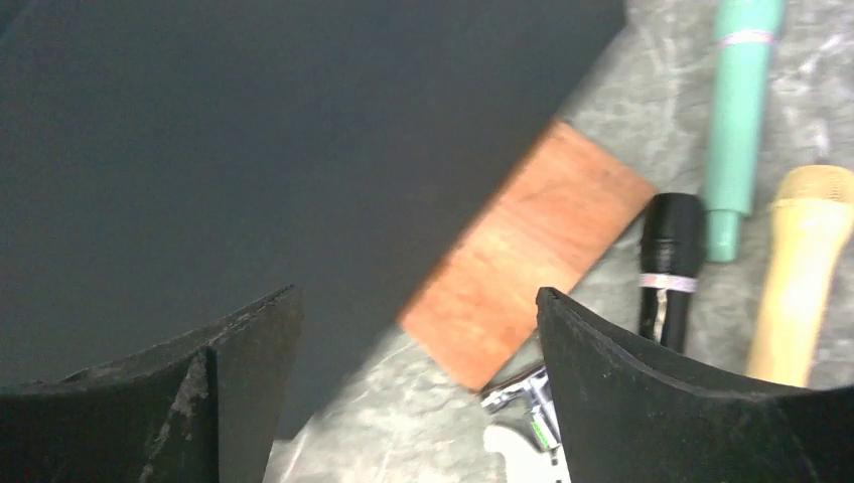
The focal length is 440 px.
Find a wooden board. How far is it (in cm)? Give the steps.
Position in the image: (463, 312)
Edge pixels: (437, 362), (607, 154)
Apparent size = √((607 − 437)² + (362 − 154)²) = 269 px
Physical size ≈ 22.0 cm
Distance from the camera = focal length × physical size / apparent size = 440 × 22.0 / 269 = 36.0 cm
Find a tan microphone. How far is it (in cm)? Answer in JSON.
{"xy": [801, 273], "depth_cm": 29.4}
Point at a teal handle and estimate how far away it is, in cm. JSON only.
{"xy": [740, 121], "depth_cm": 32.5}
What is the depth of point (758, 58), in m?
0.329
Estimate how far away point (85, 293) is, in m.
0.199
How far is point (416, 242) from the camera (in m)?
0.330
